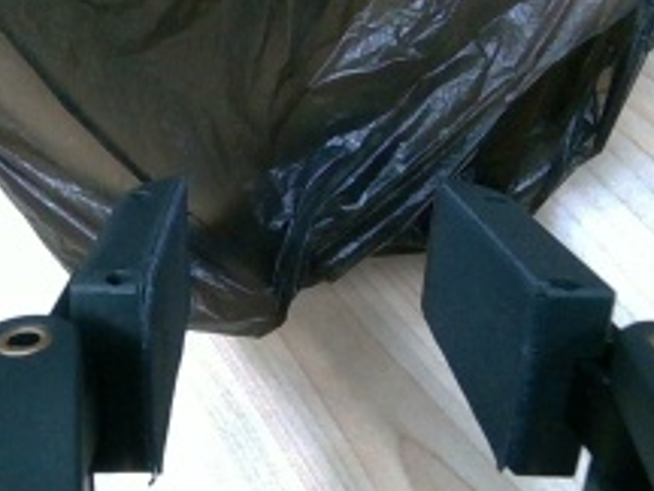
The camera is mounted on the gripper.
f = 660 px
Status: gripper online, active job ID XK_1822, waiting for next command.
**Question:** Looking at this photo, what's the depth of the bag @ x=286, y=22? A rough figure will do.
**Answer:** 101 mm

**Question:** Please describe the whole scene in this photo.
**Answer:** Two dark gripper jaws reach in from the left and right, with a gap between them. Beyond them is a crinkled, shiny, dark plastic bag that is partly see-through, with something brownish showing through it. Everything is above or on a pale surface with a wood grain.

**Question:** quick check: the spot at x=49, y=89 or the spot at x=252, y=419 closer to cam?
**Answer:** The spot at x=49, y=89

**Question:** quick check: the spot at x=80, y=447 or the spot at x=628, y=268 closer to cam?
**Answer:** The spot at x=80, y=447

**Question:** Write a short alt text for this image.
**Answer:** Open black gripper jaws in front of a dark plastic bag on a light wood-grain surface.

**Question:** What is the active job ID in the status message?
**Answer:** The active job ID is XK_1822.

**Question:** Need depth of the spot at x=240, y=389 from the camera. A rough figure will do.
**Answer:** 180 mm

